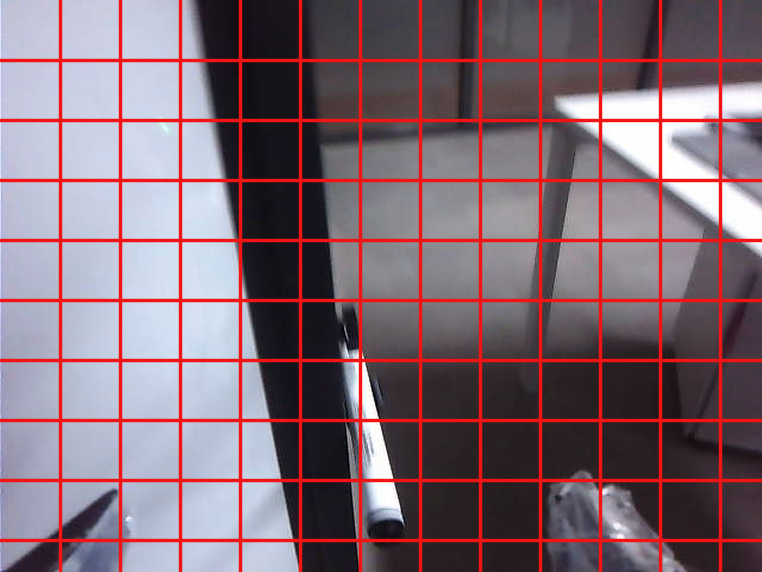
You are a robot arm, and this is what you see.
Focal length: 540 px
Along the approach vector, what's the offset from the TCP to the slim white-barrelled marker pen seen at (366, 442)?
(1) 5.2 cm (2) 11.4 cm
(2)
